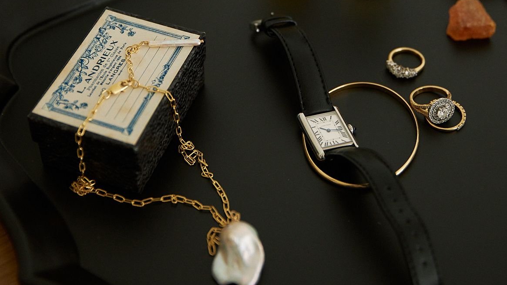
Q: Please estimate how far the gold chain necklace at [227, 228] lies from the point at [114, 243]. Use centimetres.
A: 6
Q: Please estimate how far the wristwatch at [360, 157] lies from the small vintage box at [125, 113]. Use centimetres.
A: 12
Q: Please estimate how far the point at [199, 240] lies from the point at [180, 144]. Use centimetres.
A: 6
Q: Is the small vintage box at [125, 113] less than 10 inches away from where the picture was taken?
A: No
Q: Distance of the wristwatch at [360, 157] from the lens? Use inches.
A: 24
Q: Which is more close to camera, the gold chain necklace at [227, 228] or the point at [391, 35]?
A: gold chain necklace at [227, 228]
